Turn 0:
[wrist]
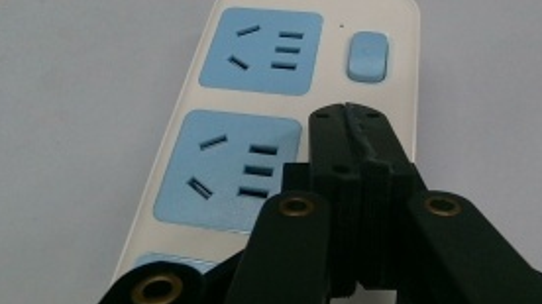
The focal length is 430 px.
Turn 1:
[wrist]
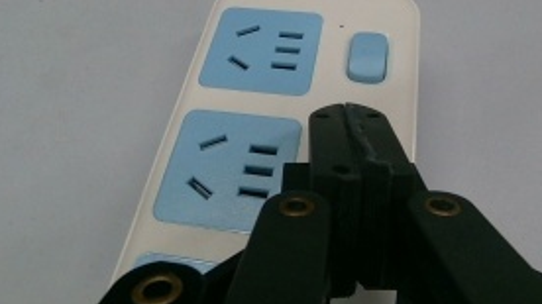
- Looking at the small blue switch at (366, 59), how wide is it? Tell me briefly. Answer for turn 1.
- Best guess: 1.2cm.
